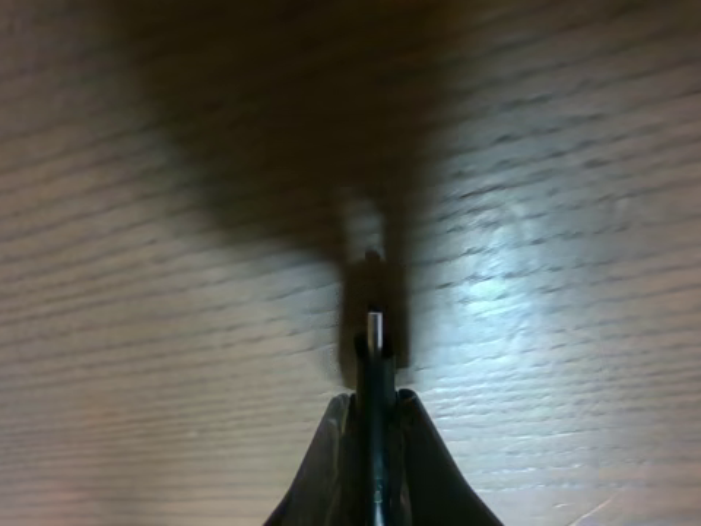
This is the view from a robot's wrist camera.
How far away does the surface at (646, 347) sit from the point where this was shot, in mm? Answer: Its depth is about 88 mm.
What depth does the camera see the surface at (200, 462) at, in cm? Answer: The depth is 13 cm.
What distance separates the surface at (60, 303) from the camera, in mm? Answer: The surface at (60, 303) sits about 91 mm away.
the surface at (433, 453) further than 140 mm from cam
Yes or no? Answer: No
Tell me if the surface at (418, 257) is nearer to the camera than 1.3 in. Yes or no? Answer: No
